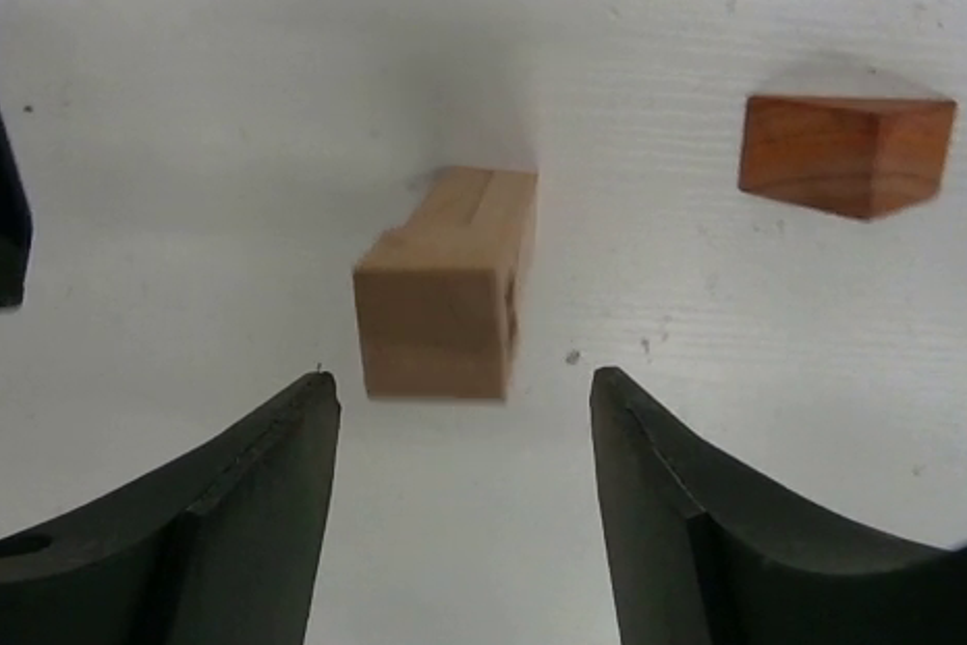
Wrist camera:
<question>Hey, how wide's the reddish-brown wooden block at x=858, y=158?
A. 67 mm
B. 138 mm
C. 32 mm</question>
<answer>C</answer>
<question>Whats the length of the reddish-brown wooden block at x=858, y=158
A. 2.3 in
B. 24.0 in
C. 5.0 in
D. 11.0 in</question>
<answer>A</answer>
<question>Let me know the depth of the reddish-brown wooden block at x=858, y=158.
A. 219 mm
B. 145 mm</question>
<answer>A</answer>
